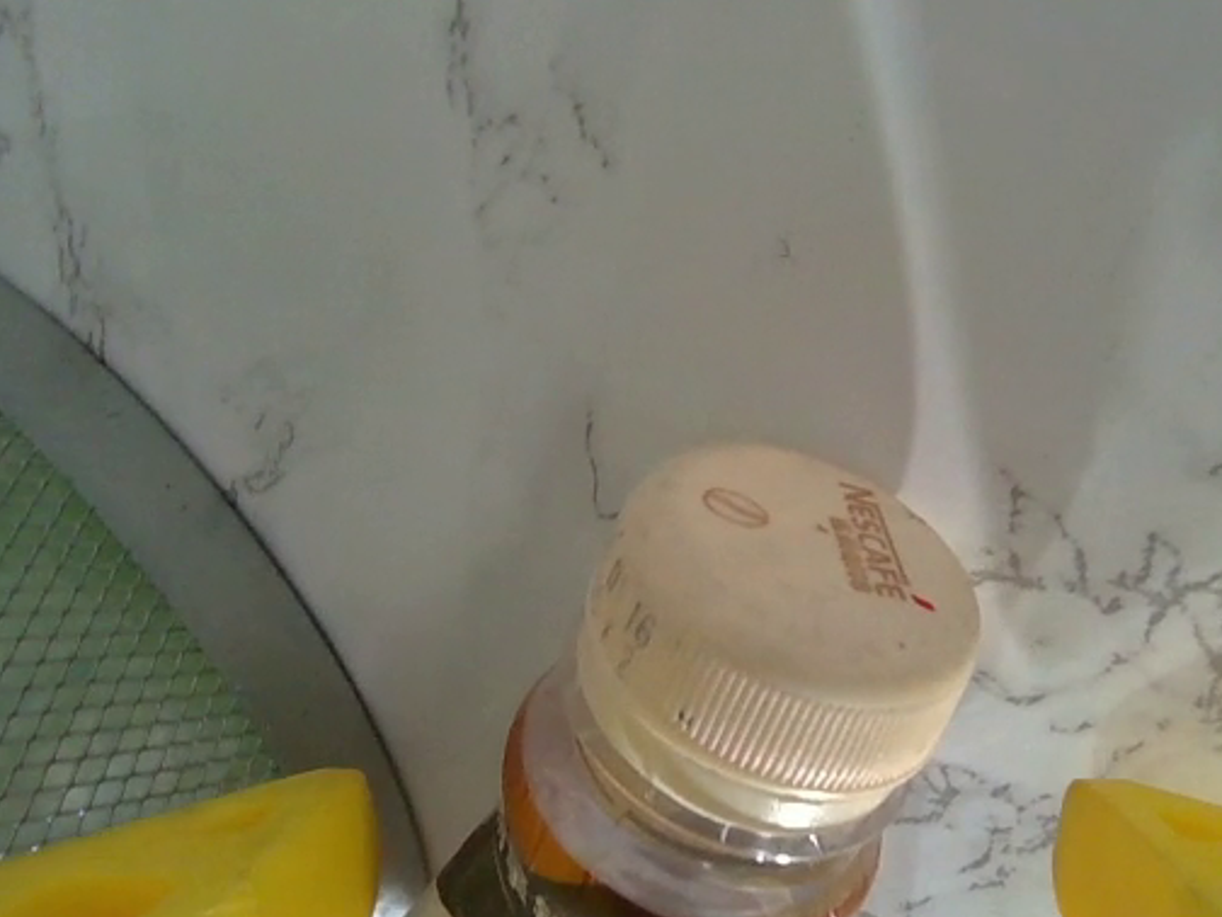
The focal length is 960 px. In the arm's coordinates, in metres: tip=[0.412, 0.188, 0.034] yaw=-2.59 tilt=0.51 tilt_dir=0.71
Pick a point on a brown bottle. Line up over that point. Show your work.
Brown bottle: pixel (709, 765)
Going straight down, the gripper lands at: (718, 825)
Gap right in the image ≈ 0.005 m
Gap up in the image ≈ 0.022 m
Image right, in the arm's axes = (cos(yaw), sin(yaw)) = (cos(-2.59), sin(-2.59)) = (-0.852, -0.524)
Image up, in the arm's axes = (-sin(yaw), cos(yaw)) = (0.524, -0.852)
Move = gap right · image right + gap up · image up = 0.005 · (-0.852, -0.524) + 0.022 · (0.524, -0.852) = (0.007, -0.021) m
Target = tip + move = (0.412, 0.188) + (0.007, -0.021) = (0.419, 0.167) m
Distance to move = √(0.007² + (-0.021)²) = 0.022 m
Lined up before the move (within 0.02 m)? 0.022 ≥ 0.02, so no
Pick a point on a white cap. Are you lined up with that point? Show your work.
White cap: pixel (779, 631)
Going straight down, the gripper lands at: (718, 825)
Gap right in the image ≈ 0.008 m
Gap up in the image ≈ 0.030 m
Image right, in the arm's axes = (cos(yaw), sin(yaw)) = (cos(-2.59), sin(-2.59)) = (-0.852, -0.524)
Image up, in the arm's axes = (-sin(yaw), cos(yaw)) = (0.524, -0.852)
Move = gap right · image right + gap up · image up = 0.008 · (-0.852, -0.524) + 0.030 · (0.524, -0.852) = (0.009, -0.030) m
Target = tip + move = (0.412, 0.188) + (0.009, -0.030) = (0.421, 0.158) m
Distance to move = √(0.009² + (-0.030)²) = 0.031 m
Lined up (within 0.02 m)? 0.031 ≥ 0.02, so no
